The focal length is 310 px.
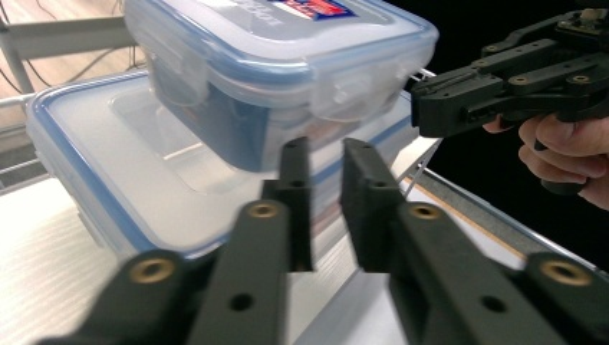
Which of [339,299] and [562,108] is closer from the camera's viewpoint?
[562,108]

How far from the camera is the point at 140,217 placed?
112 mm

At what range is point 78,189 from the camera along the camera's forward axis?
4.74 inches

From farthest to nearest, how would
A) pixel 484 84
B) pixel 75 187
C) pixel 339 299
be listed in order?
pixel 339 299 > pixel 484 84 > pixel 75 187

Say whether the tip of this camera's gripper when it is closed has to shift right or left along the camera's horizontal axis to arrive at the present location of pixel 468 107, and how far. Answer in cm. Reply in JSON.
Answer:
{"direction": "right", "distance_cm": 7.2}

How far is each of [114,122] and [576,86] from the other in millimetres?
210

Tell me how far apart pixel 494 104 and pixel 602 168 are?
8.9 centimetres

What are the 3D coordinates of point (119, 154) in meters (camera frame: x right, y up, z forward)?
(-0.078, 0.008, 0.130)

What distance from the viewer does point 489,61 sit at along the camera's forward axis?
7.15 inches

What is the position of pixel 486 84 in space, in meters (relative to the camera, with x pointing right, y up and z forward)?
(0.090, 0.044, 0.154)

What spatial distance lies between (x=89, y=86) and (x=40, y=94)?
2.0 centimetres

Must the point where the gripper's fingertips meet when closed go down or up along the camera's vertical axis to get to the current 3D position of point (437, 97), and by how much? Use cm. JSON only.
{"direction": "up", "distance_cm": 4.0}

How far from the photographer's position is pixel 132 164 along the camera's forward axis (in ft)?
0.421

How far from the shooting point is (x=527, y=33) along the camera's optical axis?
19.0 centimetres

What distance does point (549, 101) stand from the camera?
14.4 centimetres

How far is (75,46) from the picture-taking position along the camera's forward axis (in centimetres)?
159.2

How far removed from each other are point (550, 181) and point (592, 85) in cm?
9.5

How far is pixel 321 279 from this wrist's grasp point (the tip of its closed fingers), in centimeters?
30.0

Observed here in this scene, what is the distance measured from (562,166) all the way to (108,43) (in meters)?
2.109

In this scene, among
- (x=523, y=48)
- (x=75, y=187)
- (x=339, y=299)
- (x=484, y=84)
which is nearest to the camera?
(x=75, y=187)

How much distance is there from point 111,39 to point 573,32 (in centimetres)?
209.5

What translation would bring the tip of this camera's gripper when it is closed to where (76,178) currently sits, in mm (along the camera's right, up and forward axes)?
(-98, 0, 8)

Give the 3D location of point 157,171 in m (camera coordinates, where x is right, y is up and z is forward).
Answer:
(-0.061, 0.000, 0.129)

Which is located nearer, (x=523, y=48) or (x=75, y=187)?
(x=75, y=187)

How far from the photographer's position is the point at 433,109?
156 millimetres

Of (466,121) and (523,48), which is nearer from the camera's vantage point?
(466,121)

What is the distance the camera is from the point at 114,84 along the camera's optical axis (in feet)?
0.536
